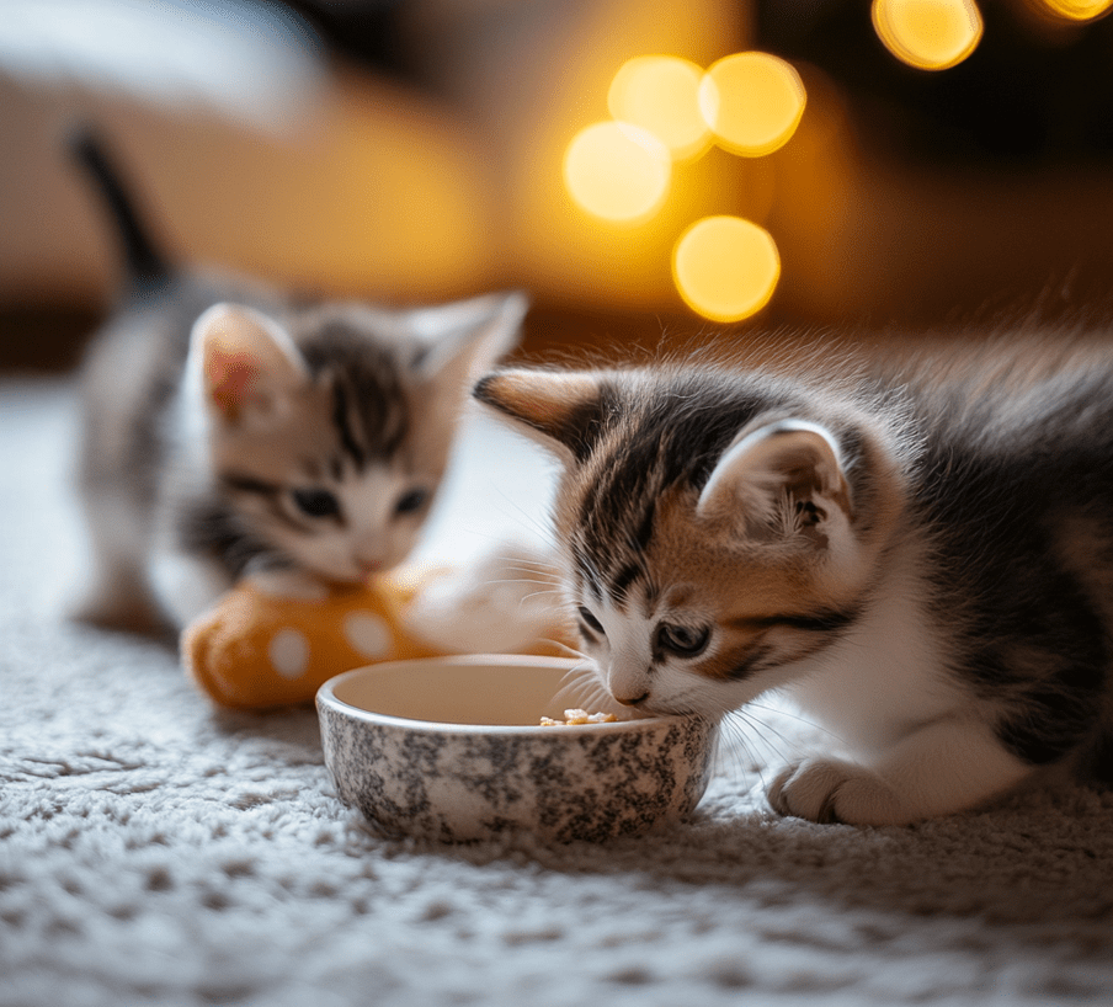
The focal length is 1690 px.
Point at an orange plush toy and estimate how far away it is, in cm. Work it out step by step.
Location: (358, 632)
Edge pixels: (185, 657), (550, 602)
Size in pixels = √((550 − 185)² + (657 − 602)²) = 369 px
True size ≈ 10.0 cm
Depth = focal length × true size / size in pixels = 1690 × 10.0 / 369 = 45.8 cm
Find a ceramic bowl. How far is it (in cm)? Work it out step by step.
Location: (501, 755)
Edge pixels: (324, 729), (704, 781)
Size in pixels = √((704 − 324)² + (781 − 729)²) = 384 px
True size ≈ 8.2 cm
Depth = focal length × true size / size in pixels = 1690 × 8.2 / 384 = 36.1 cm
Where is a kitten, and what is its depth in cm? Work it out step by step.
Location: (261, 429)
Edge pixels: (80, 484), (516, 340)
Size in pixels = √((516 − 80)² + (484 − 340)²) = 459 px
True size ≈ 14.7 cm
Depth = focal length × true size / size in pixels = 1690 × 14.7 / 459 = 54.1 cm
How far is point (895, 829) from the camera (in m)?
0.38
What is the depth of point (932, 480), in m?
0.40
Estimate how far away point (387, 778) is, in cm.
36.0
